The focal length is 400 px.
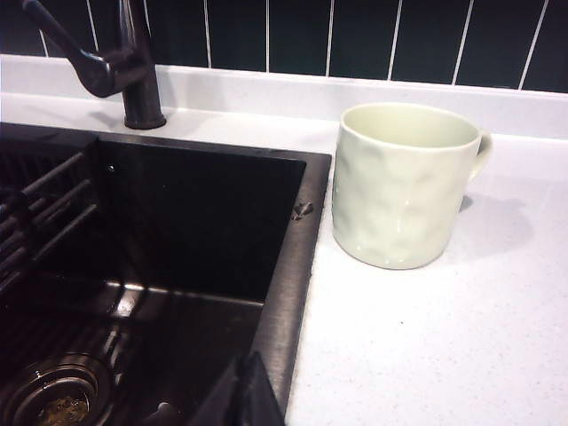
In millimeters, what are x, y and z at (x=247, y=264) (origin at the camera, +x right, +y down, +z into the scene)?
(-51, 64, 486)

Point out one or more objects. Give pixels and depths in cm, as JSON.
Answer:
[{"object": "sink", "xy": [293, 265], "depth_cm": 27.7}, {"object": "mug", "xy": [406, 185], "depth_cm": 24.6}, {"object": "bench", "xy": [461, 346], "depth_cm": 22.6}]

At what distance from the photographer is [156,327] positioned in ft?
1.539

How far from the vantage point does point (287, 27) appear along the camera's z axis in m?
0.496

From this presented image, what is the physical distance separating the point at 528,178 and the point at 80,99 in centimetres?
55.9

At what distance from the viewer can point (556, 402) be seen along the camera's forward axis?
0.198 m

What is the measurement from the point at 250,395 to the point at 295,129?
0.451m

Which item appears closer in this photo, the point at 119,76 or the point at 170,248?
the point at 119,76

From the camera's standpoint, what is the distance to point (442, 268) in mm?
284

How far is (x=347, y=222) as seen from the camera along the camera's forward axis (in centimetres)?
28.1

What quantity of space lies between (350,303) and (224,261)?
0.265 meters

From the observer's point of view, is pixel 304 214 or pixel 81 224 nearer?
pixel 304 214

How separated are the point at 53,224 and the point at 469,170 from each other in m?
0.407

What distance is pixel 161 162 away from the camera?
1.437ft

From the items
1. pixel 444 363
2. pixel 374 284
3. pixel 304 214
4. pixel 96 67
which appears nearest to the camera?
pixel 444 363

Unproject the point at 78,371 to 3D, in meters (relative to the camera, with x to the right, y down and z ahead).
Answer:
(-0.218, 0.165, 0.419)

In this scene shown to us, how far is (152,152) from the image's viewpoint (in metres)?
0.433

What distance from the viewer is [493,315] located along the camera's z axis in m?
0.247
